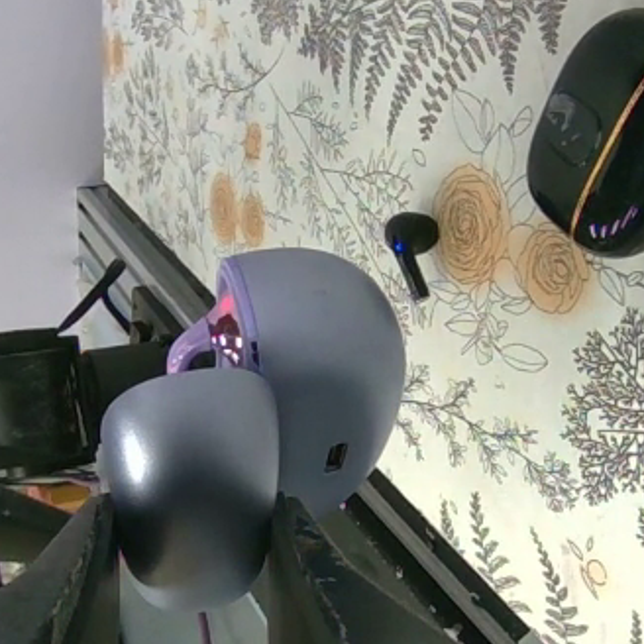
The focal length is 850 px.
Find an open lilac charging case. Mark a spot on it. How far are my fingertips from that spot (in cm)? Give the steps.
Where the fingertips would meet: pixel (193, 511), depth ≈ 14.9 cm
Open lilac charging case: pixel (193, 483), depth ≈ 11.8 cm
Ahead = object depth - fingertip depth = 11.8 - 14.9 = -3.1 cm
Right of the fingertips ≈ 0.0 cm
Down from the fingertips ≈ -0.7 cm
Straight-line distance = sqrt(ahead^2 + right^2 + down^2) = sqrt((-3.1)^2 + 0.0^2 + (-0.7)^2) = 3.2 cm
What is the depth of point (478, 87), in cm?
26.6
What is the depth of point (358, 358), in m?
0.128
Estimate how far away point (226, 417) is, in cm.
11.8
